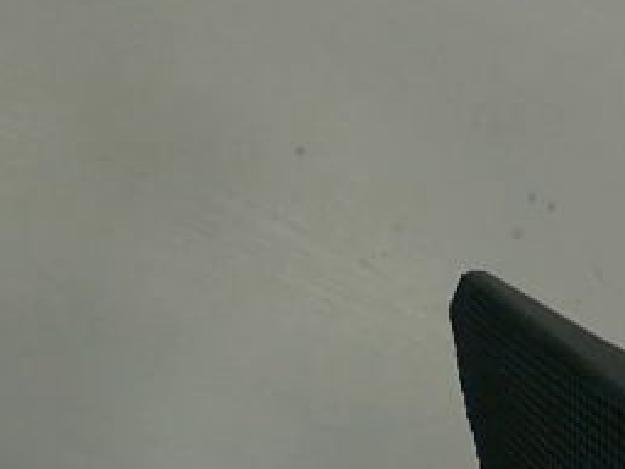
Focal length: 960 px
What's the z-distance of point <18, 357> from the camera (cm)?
Estimated at 31.0 cm.
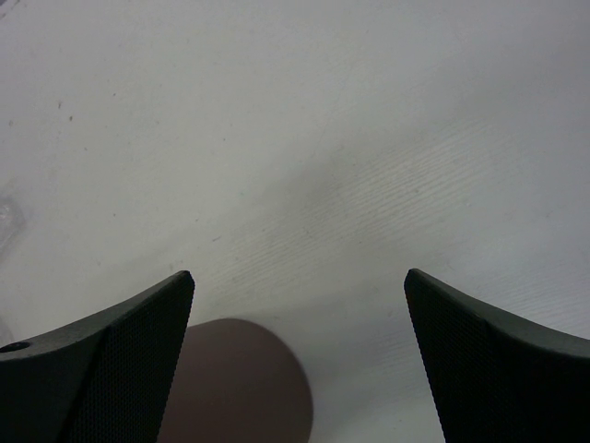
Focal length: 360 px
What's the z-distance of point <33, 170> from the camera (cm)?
Estimated at 45.6 cm.
